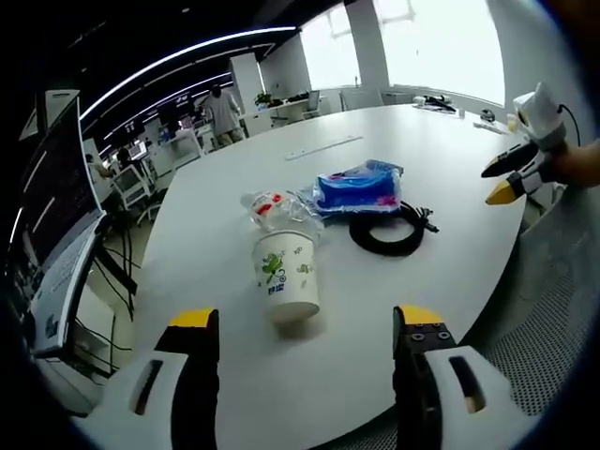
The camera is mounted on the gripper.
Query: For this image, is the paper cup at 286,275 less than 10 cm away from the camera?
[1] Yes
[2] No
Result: [2] No
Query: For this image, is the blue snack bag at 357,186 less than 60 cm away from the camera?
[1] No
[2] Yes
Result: [2] Yes
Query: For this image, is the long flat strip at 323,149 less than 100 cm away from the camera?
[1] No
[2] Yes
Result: [2] Yes
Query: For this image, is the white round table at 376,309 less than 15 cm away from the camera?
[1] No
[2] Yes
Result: [1] No
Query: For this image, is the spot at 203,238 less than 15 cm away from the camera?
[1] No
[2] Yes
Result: [1] No
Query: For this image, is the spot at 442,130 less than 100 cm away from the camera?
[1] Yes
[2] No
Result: [1] Yes
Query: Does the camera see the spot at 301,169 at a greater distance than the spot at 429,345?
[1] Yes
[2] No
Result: [1] Yes
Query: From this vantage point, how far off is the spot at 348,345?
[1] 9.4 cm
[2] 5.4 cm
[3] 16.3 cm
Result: [3] 16.3 cm
